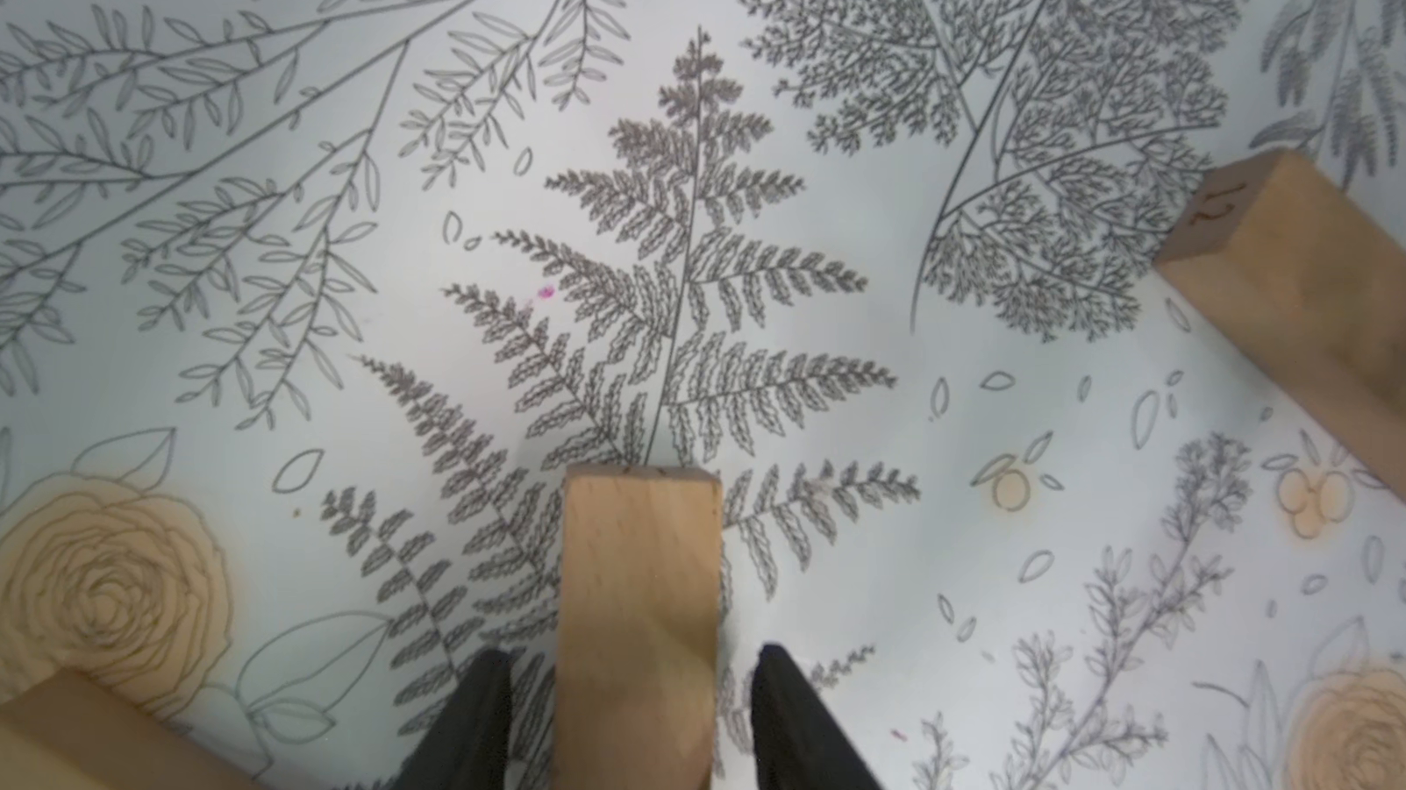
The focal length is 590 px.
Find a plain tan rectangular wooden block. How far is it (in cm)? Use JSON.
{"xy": [640, 521], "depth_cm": 9.0}
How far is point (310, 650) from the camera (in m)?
0.097
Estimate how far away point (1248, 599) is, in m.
0.117
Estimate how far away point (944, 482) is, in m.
0.111
